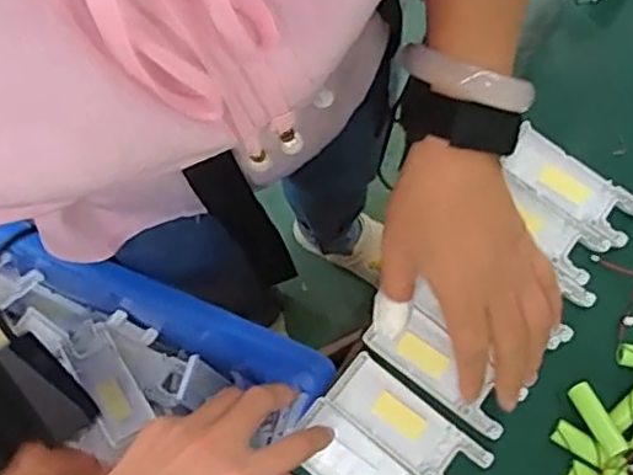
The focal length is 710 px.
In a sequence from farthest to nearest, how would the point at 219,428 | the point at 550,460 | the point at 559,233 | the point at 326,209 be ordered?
1. the point at 326,209
2. the point at 559,233
3. the point at 550,460
4. the point at 219,428

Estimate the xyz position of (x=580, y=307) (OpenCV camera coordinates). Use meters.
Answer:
(0.179, 0.047, 0.465)

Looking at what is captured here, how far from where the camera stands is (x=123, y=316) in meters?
0.603

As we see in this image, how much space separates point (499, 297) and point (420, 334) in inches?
3.93

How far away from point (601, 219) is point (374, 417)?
21.1 cm

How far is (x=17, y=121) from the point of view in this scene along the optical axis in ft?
0.776

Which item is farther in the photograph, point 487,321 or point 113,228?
point 113,228

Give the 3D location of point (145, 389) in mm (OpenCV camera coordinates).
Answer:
(-140, 126, 596)

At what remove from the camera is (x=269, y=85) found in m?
0.286

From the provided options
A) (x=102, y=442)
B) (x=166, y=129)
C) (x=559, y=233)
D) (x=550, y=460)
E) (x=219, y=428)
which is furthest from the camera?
(x=102, y=442)

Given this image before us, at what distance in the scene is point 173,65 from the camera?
255 millimetres

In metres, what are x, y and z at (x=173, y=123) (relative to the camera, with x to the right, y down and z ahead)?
(-0.053, -0.042, 0.271)

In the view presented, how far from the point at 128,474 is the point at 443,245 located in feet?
0.653

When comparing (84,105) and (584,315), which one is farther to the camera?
(584,315)

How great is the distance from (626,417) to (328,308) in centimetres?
80.3

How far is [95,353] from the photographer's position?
0.603 metres

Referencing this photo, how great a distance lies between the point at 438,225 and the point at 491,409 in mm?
141

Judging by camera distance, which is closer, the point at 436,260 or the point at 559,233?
the point at 436,260

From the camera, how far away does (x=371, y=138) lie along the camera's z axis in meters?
0.690

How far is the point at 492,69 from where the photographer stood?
0.353 m

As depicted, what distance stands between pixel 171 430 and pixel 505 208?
0.215 metres

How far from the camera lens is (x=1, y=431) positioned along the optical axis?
1.418ft

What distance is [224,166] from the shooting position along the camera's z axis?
417 mm
